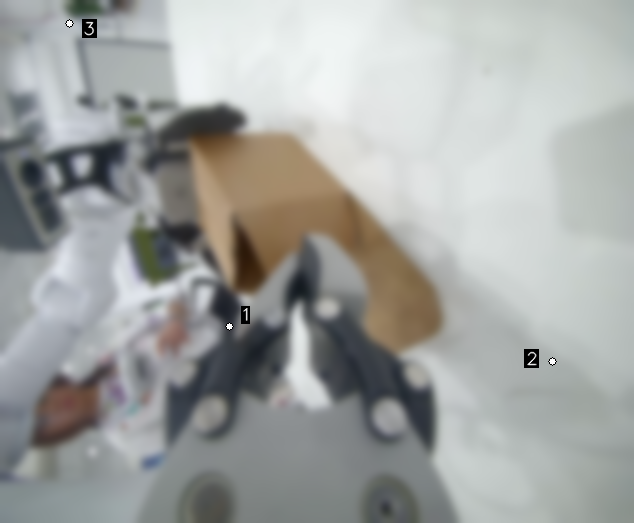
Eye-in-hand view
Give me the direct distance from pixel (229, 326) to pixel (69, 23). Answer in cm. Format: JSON {"value_cm": 623.7}
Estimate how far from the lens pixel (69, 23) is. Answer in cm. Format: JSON {"value_cm": 345.9}
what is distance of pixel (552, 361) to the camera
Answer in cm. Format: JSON {"value_cm": 8.6}
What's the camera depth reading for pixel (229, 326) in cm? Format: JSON {"value_cm": 75.8}
